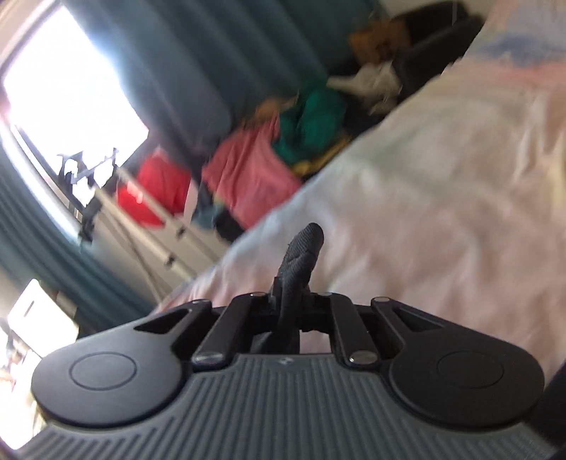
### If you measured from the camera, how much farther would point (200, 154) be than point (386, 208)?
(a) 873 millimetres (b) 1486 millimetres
(a) 873 millimetres

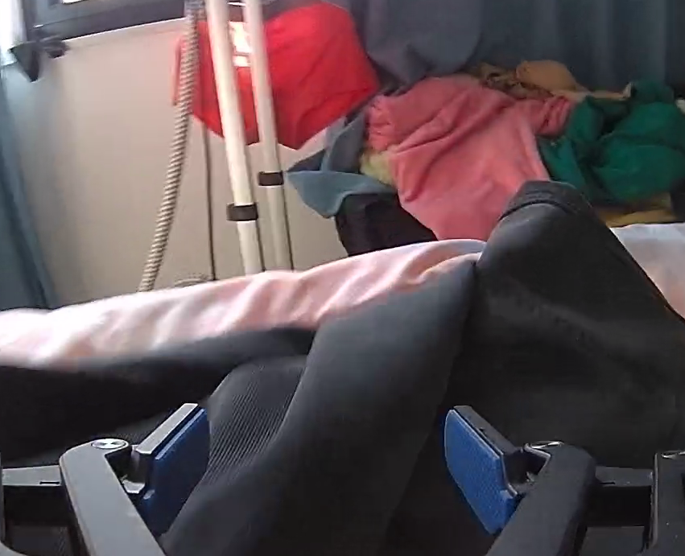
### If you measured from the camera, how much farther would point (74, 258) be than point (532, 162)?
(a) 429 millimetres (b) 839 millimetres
(a) 429 millimetres

